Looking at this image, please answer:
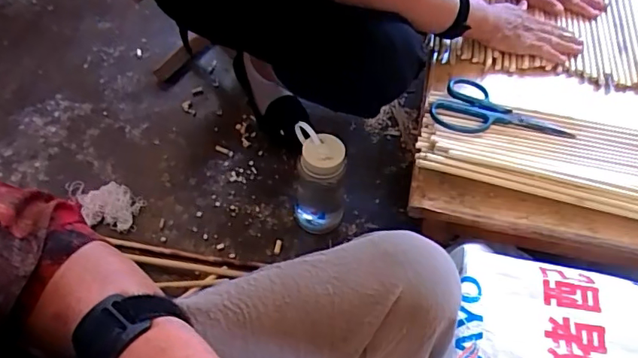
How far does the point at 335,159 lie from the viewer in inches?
28.83

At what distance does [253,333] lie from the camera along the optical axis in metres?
0.37

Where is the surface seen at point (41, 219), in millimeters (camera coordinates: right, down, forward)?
(-166, 24, 300)

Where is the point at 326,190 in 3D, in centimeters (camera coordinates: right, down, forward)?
(1.3, 1.9, 80.5)

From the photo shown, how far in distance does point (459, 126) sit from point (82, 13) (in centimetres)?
97.1

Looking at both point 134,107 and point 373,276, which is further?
point 134,107

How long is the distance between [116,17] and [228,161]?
529 millimetres

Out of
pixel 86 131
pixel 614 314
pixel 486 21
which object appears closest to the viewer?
pixel 614 314

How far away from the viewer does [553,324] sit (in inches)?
18.21

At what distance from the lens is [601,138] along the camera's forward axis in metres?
0.64

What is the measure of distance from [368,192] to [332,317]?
0.56 m

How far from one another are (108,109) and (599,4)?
913mm

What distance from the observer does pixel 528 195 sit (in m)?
0.60

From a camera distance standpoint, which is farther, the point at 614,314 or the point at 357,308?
the point at 614,314

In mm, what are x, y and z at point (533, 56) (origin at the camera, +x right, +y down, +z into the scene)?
(314, -180, 734)

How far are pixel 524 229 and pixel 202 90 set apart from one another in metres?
0.73

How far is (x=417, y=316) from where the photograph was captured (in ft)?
1.18

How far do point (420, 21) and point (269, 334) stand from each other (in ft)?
1.70

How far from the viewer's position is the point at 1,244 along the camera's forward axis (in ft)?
0.88

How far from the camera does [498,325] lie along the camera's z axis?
0.46 meters

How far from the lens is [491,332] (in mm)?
453

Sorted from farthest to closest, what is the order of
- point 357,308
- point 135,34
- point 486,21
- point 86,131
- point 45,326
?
point 135,34 > point 86,131 > point 486,21 > point 357,308 > point 45,326

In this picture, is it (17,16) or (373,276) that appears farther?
(17,16)
